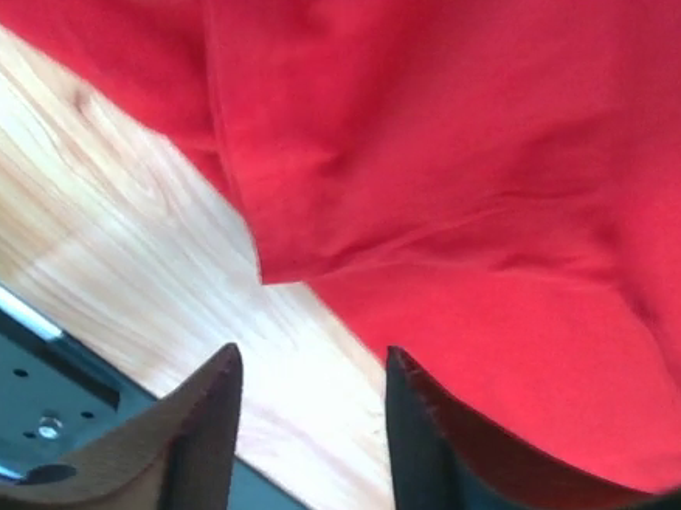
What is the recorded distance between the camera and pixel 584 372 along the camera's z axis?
283mm

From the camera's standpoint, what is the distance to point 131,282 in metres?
0.24

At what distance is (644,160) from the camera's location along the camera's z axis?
199mm

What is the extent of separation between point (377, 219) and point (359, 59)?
5.9cm

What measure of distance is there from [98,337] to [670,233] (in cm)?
23.3

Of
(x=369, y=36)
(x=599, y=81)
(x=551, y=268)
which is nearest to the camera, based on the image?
(x=369, y=36)

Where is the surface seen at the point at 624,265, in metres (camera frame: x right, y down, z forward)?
(0.108, 0.004, 0.233)

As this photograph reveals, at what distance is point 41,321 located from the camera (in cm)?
25.1

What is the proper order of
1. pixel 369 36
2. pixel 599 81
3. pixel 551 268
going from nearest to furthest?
pixel 369 36 < pixel 599 81 < pixel 551 268

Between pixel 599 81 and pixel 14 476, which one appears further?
pixel 14 476

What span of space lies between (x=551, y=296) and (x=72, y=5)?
19.4 centimetres

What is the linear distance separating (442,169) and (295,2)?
0.225 ft

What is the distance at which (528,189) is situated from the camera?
0.661ft

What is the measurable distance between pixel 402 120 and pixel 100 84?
80 mm

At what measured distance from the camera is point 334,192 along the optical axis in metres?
0.18

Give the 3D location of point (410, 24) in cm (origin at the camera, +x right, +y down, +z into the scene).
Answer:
(1.7, -5.6, 15.0)

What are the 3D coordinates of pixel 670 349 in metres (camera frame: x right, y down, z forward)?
(0.147, 0.042, 0.272)

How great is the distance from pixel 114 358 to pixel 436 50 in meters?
0.20

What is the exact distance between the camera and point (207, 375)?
0.12 meters

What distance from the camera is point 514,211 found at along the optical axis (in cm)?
20.8

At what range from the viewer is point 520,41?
0.16m

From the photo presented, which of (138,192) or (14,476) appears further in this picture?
(14,476)
